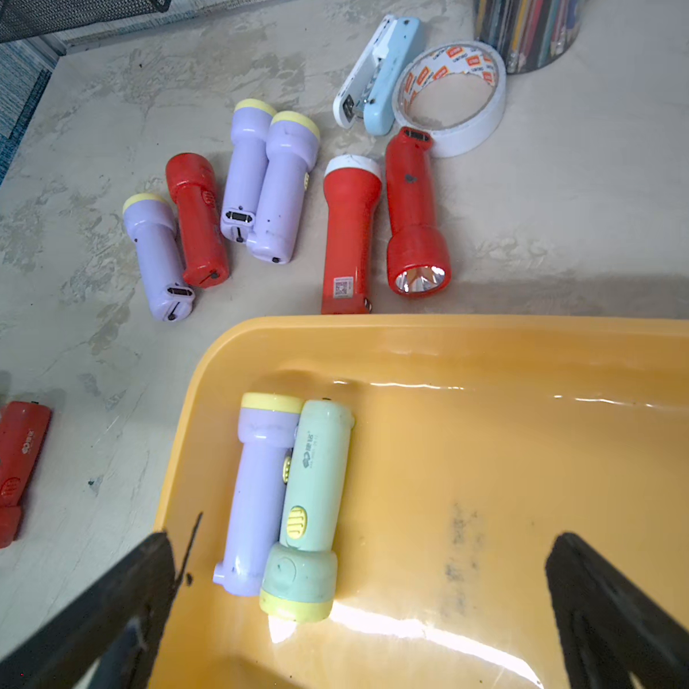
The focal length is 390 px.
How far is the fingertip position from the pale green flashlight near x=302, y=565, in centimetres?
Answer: approx. 16.2 cm
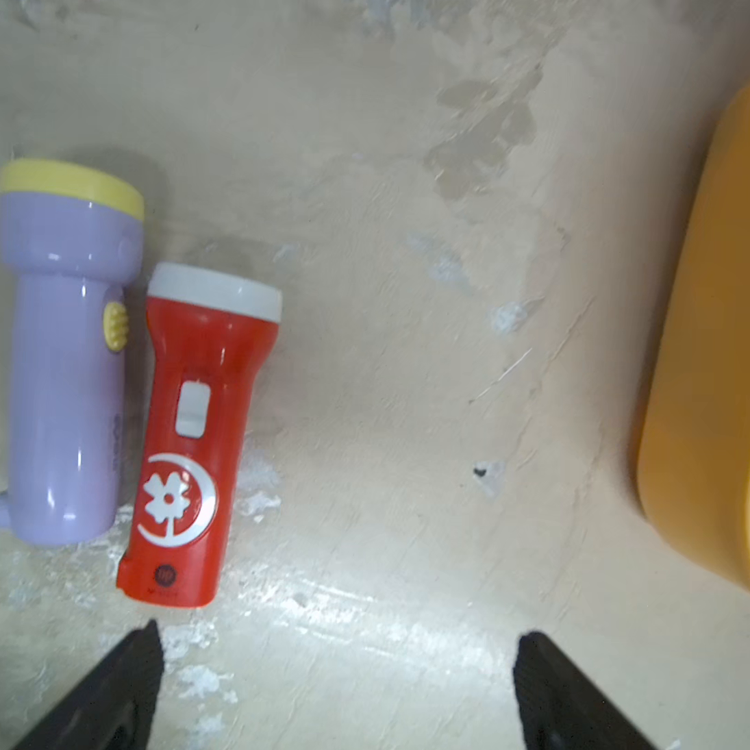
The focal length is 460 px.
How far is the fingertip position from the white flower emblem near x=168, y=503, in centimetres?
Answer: approx. 9.2 cm
